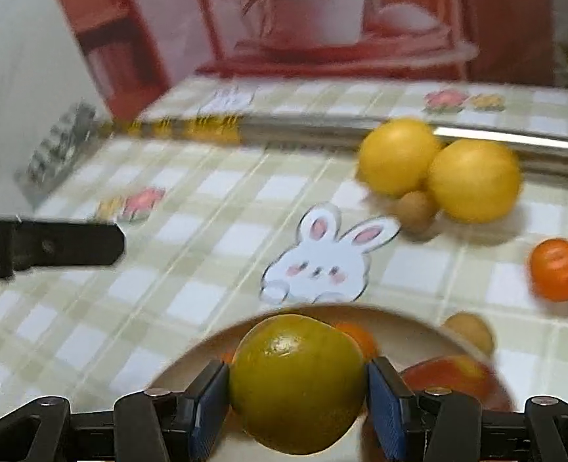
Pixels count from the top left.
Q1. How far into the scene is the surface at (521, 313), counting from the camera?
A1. 24.4 cm

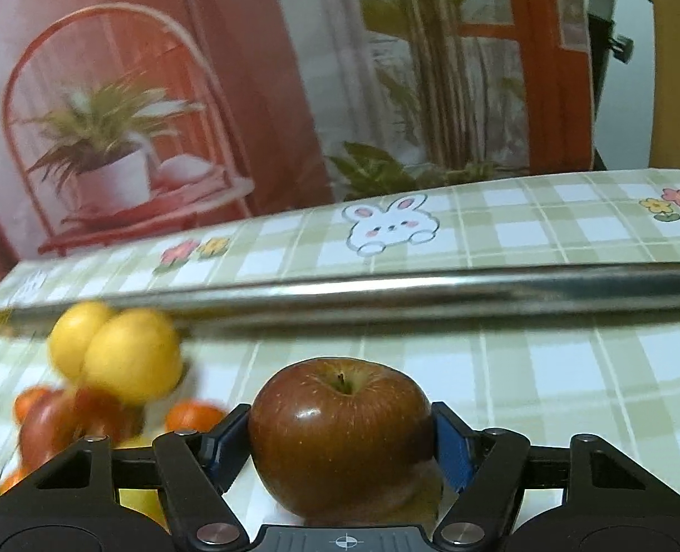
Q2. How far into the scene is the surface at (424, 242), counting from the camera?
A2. 29.4 cm

